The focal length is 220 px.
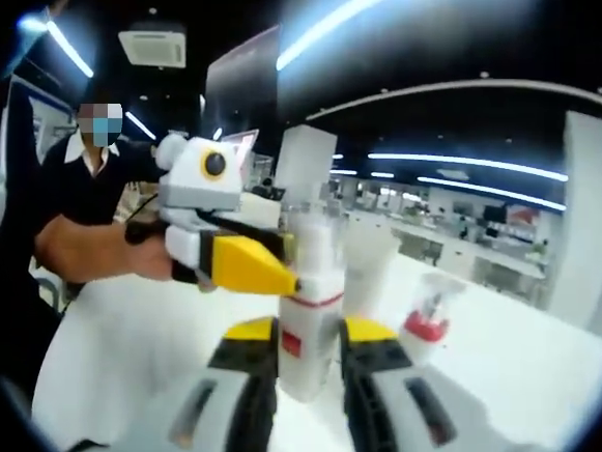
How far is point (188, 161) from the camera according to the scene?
0.162 m

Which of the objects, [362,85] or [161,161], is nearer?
[161,161]

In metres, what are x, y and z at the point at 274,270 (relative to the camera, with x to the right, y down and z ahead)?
(-0.012, 0.020, 0.098)

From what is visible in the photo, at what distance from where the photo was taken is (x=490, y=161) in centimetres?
311.7

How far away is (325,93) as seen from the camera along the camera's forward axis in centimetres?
325.6

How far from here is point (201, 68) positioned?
8.192ft

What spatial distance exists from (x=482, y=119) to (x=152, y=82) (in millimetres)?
5739

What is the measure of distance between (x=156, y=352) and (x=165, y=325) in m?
0.062

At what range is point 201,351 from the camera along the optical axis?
0.227 meters

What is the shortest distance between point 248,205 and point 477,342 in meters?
2.188

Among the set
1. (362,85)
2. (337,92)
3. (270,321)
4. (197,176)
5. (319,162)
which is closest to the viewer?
(270,321)

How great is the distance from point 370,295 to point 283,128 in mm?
5861

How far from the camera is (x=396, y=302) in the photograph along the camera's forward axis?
476 millimetres

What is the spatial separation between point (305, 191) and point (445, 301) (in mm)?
4864

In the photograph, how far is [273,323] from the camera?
106mm

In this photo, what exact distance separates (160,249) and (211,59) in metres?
3.379

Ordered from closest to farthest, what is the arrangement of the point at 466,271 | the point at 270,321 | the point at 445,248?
the point at 270,321, the point at 466,271, the point at 445,248

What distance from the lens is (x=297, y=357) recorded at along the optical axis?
0.331 feet

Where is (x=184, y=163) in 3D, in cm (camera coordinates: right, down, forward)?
(-9.9, -5.3, 16.1)

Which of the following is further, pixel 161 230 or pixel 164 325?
pixel 164 325

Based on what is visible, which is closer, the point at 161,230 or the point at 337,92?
the point at 161,230

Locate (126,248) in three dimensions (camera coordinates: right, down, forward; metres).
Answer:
(-0.187, 0.024, 0.177)

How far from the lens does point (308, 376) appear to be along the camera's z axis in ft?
0.323
